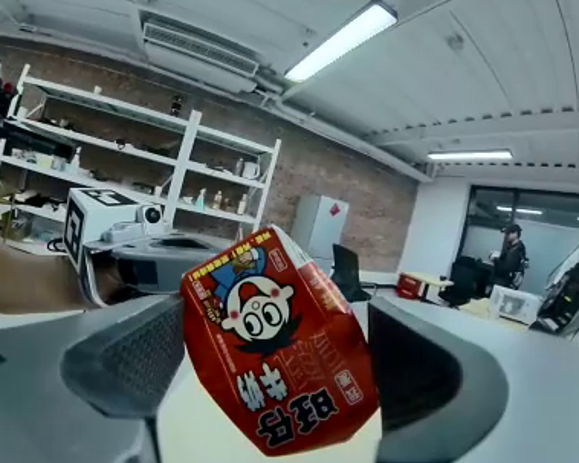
Operator: what is distance of the surface at (x=312, y=45) to the camera
Robot: 6.4 ft, roughly.
Operator: Of the two, the surface at (x=309, y=165) and the surface at (x=350, y=289), which is closest to the camera?
Robot: The surface at (x=350, y=289) sits closer.
Operator: If you measured from the camera, would the surface at (x=122, y=66) or the surface at (x=460, y=283) be closer?
Robot: The surface at (x=122, y=66) is nearer.
